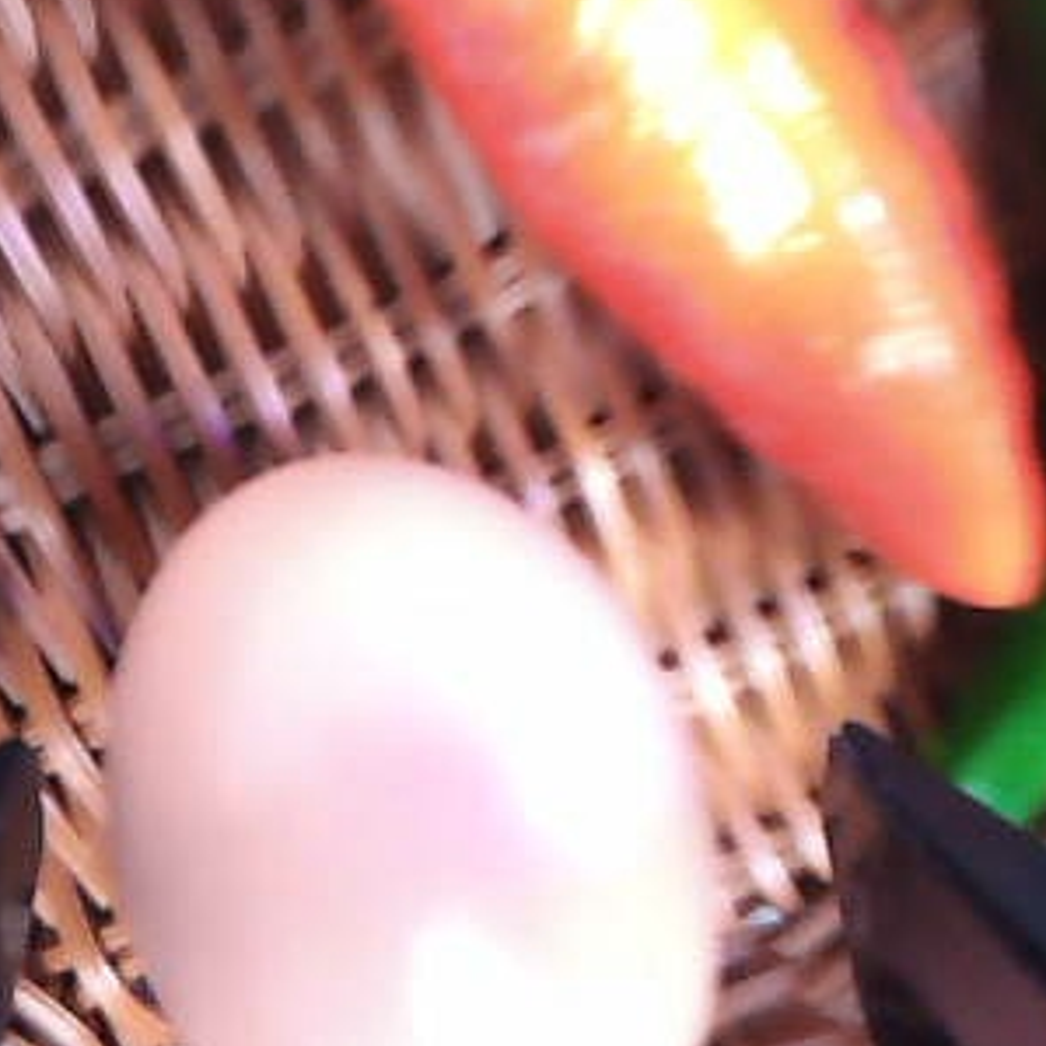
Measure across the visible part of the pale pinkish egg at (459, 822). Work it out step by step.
Physical size ~ 4.4 cm
Edges: (149, 971), (679, 717)
Size in pixels = sqrt((679 - 149)**2 + (971 - 717)**2) = 588 px
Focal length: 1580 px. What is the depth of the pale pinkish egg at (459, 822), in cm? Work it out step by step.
Depth = focal length * physical size / size in pixels = 1580 * 4.4 / 588 = 11.8 cm
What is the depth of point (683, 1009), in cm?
11.8
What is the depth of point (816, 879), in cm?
16.1
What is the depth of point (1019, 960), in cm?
9.1
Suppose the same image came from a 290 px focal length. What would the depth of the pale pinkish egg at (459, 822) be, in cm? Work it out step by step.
Depth = focal length * physical size / size in pixels = 290 * 4.4 / 588 = 2.2 cm
